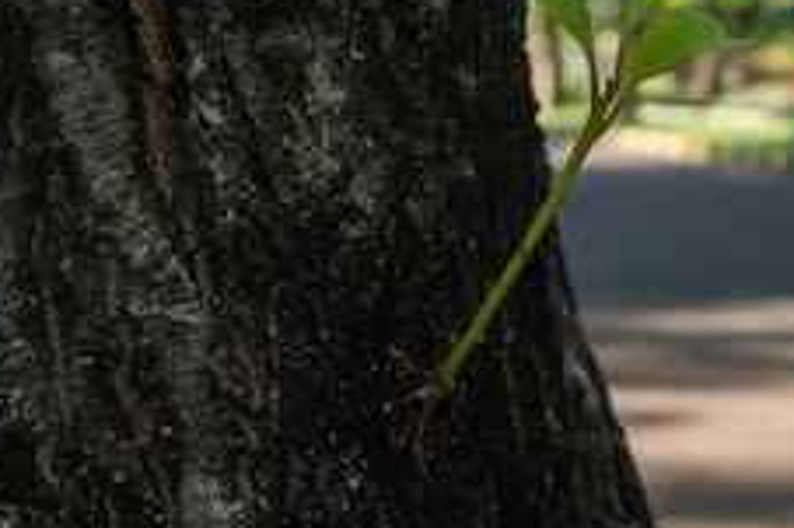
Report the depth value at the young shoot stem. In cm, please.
58.0 centimeters.
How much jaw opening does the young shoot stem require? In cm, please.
0.4 centimeters.
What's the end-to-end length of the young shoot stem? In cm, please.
8.6 centimeters.
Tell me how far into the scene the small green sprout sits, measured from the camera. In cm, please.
57.3 centimeters.
